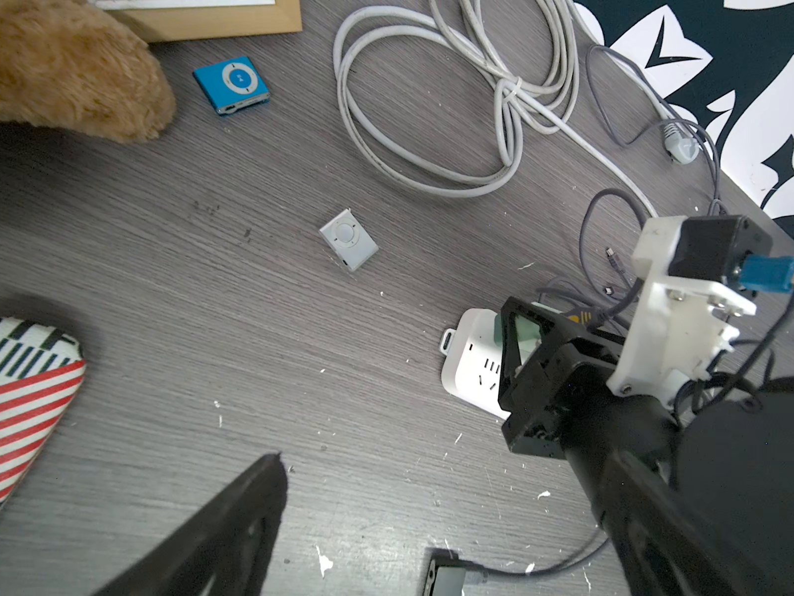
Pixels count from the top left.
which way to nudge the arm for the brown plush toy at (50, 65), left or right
Left.
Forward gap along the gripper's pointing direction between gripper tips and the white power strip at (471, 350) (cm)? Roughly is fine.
16 centimetres.
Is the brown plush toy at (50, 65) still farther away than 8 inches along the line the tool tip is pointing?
No.
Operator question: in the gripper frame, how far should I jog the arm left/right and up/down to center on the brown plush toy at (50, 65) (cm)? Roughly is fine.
Left 19 centimetres / up 11 centimetres.
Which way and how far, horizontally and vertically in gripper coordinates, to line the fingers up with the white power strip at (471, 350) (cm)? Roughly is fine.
Right 3 centimetres / down 8 centimetres.
